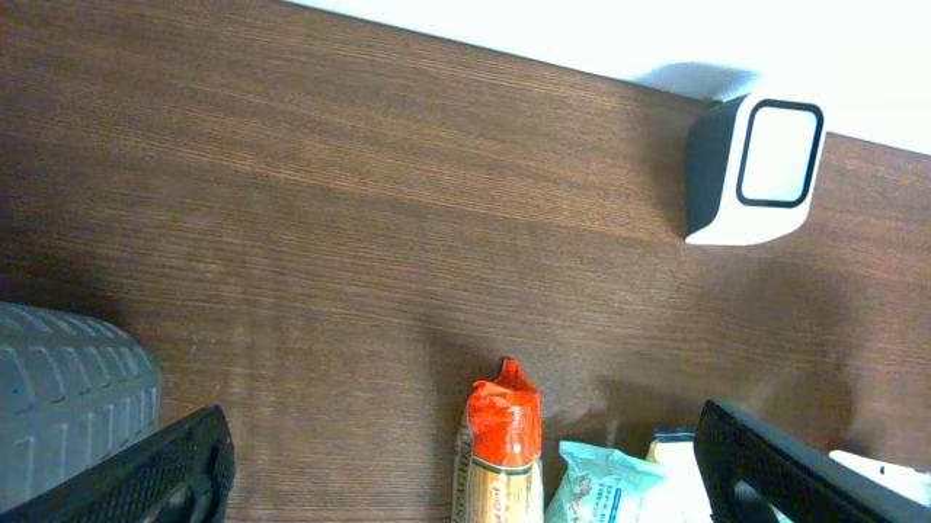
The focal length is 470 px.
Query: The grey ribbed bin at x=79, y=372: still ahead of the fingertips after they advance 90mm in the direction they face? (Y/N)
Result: Y
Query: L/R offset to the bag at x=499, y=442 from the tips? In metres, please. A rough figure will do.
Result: Just about 0.02m to the right.
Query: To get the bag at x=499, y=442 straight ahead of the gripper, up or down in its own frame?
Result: Move down.
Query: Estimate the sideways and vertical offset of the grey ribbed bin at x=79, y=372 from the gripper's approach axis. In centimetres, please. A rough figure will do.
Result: You'd move 19cm to the left and 8cm down.
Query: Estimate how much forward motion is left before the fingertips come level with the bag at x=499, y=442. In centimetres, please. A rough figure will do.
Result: Around 17cm to go.
